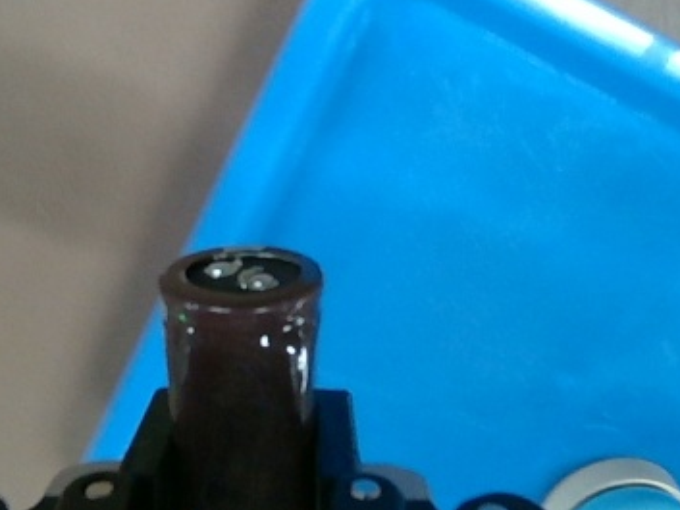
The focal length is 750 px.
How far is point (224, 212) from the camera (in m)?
0.242
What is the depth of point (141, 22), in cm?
25.3
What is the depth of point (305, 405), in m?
0.133
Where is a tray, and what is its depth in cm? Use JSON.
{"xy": [592, 251], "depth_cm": 28.5}
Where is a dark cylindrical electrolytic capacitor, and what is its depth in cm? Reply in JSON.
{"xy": [241, 305], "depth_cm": 12.5}
